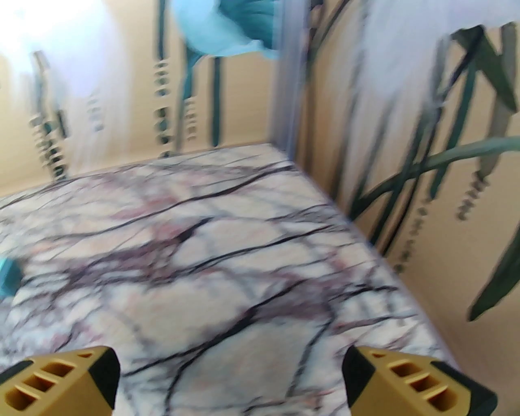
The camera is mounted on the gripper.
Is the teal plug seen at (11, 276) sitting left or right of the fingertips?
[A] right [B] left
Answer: [B]
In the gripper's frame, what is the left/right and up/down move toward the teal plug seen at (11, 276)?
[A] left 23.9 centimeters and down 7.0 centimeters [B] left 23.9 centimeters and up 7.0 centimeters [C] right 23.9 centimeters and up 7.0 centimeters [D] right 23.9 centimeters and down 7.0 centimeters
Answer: [A]
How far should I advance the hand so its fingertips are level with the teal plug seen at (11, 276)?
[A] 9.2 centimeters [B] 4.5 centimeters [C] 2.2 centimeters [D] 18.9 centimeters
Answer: [A]
